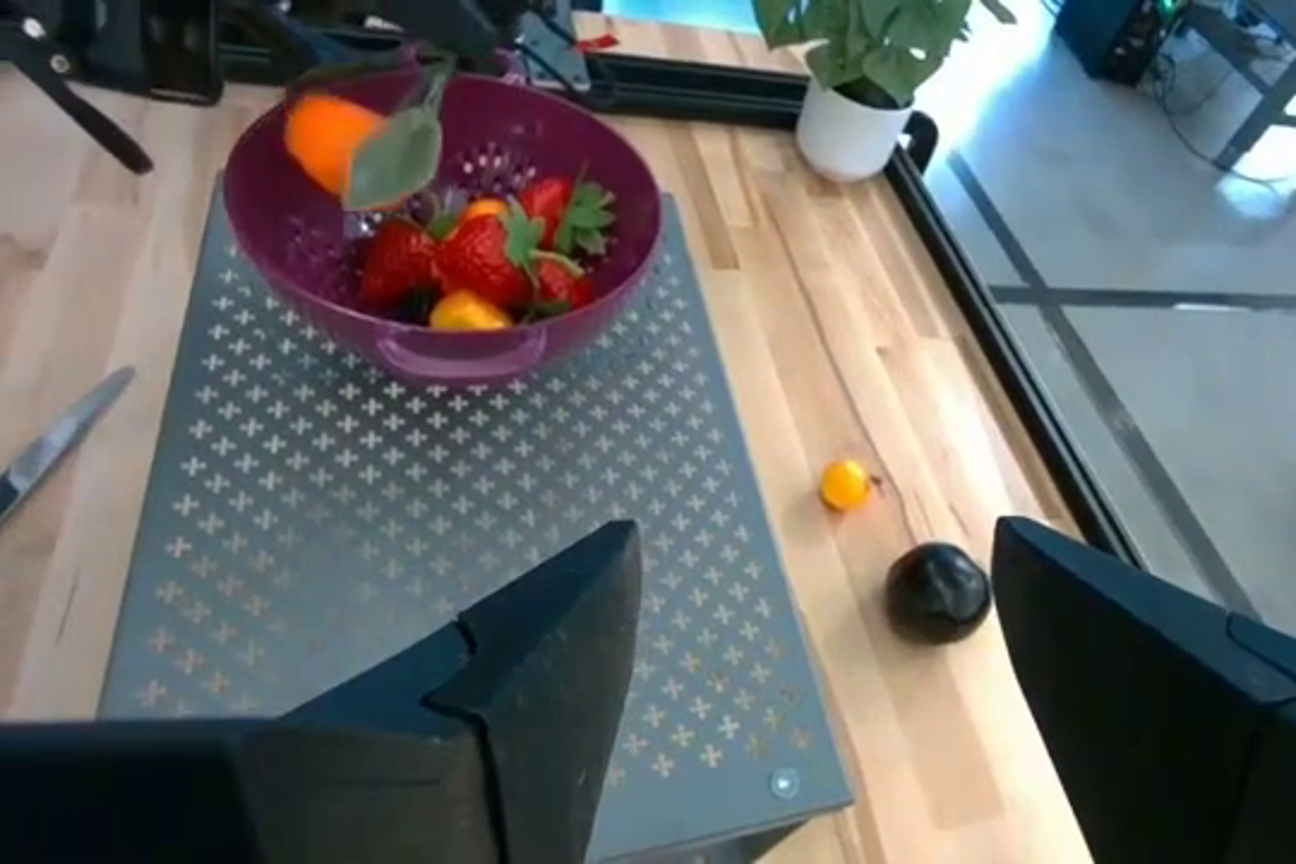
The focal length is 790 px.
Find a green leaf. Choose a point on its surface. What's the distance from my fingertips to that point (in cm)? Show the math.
Where the fingertips would meet: at (837, 560), depth ≈ 10.9 cm
Green leaf: at (397, 159), depth ≈ 28.7 cm
Ahead = object depth − fingertip depth = 28.7 − 10.9 = 17.8 cm
Right of the fingertips ≈ -14.4 cm
Down from the fingertips ≈ -11.7 cm
Straight-line distance = √(ahead² + right² + down²) = √(17.8² + (-14.4)² + (-11.7)²) = 25.7 cm
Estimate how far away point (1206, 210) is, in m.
2.767
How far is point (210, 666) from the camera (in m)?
0.237
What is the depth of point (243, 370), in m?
0.300
